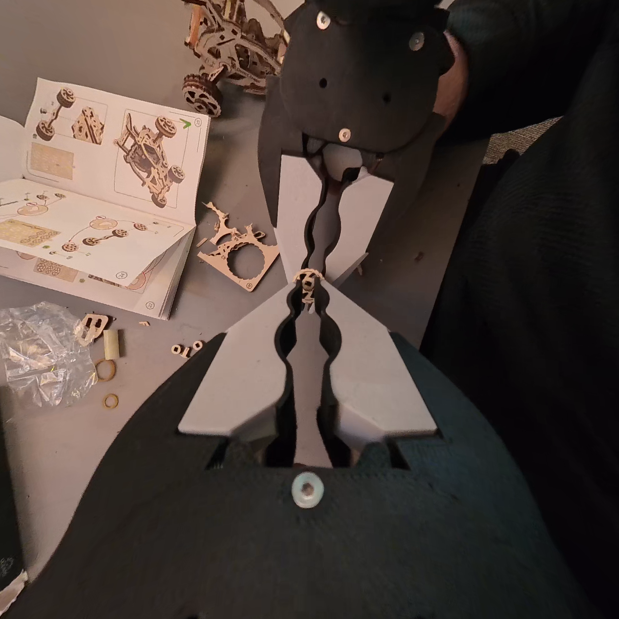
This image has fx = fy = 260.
Relative to the camera, the spot at pixel (538, 430) sits at a depth of 13.5 cm.
Relative to the camera, the spot at pixel (587, 251) sits at a depth of 11.5 cm.
Relative to the camera, the spot at pixel (310, 439) sits at a depth of 22.3 cm.
Relative to the camera, the spot at pixel (194, 535) sits at a depth of 4.3 cm.
Relative to the camera, the spot at pixel (213, 389) sits at a depth of 7.3 cm.
Relative to the camera, the spot at pixel (378, 299) sits at a depth of 23.0 cm.
The distance from the camera to the spot at pixel (593, 372) is 11.2 cm.
The straight-line distance between the spot at pixel (538, 430) and the spot at pixel (587, 251) is 9.1 cm.
